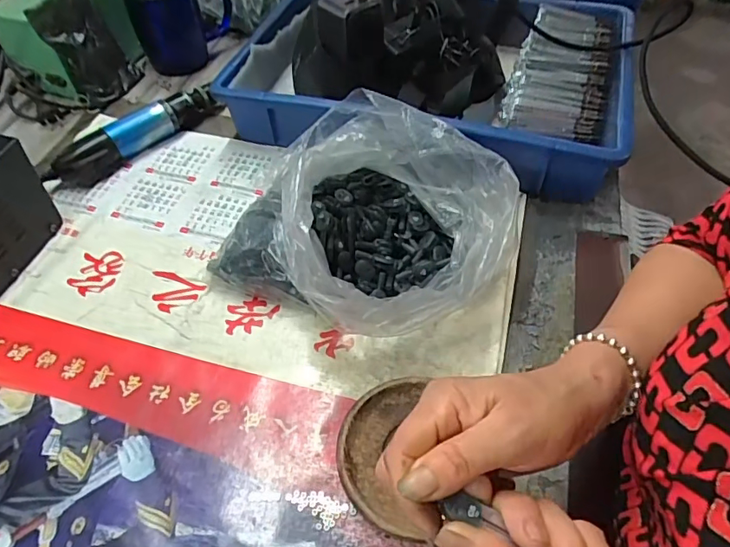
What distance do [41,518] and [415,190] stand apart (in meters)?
0.385

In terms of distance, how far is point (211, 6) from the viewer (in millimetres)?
676

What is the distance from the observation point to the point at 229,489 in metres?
0.362

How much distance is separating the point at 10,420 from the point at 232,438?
0.584 ft

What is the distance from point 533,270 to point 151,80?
53.8cm

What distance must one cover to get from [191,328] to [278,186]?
5.80 inches

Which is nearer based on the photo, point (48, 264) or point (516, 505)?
point (516, 505)

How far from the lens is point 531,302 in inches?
17.64

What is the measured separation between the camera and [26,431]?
1.269ft

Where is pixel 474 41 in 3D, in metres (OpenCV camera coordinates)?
(0.133, -0.282, 0.613)

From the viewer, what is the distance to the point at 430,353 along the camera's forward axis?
1.387 ft

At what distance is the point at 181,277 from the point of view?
478 mm

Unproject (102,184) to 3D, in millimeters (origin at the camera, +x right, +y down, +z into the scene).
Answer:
(-288, -97, 549)

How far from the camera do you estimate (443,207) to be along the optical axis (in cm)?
45.5

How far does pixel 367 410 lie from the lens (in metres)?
0.380

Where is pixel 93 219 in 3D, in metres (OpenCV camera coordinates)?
(-0.283, -0.057, 0.522)

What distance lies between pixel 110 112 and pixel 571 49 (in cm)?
55.0

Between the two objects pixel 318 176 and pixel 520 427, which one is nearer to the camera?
pixel 520 427

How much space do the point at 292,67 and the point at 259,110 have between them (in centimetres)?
11.5

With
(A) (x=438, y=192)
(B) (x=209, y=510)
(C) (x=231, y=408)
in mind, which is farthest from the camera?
(A) (x=438, y=192)

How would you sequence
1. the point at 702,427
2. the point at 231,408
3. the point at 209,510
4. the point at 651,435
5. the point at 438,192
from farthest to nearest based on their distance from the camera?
the point at 438,192 → the point at 231,408 → the point at 209,510 → the point at 651,435 → the point at 702,427

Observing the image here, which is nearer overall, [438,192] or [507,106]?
[438,192]

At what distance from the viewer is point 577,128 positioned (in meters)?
0.535
